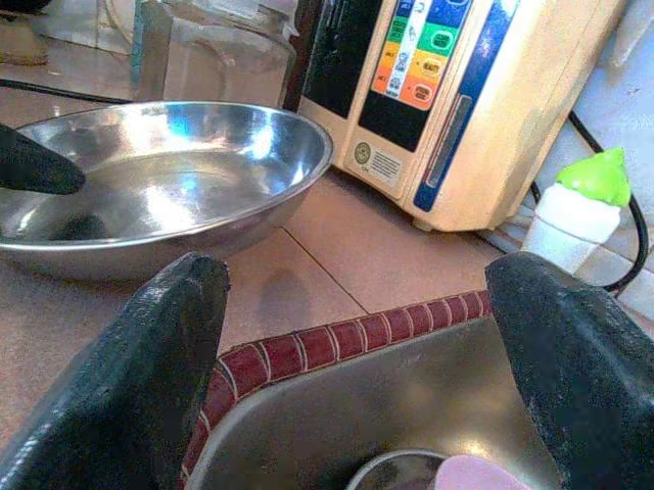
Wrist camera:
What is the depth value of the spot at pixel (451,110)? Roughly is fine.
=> It's 0.29 m away.
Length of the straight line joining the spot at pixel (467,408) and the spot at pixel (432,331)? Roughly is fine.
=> Estimated: 0.09 m.
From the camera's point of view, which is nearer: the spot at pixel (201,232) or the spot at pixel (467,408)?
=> the spot at pixel (201,232)
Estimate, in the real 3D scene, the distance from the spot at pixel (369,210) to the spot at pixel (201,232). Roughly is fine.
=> 0.23 m
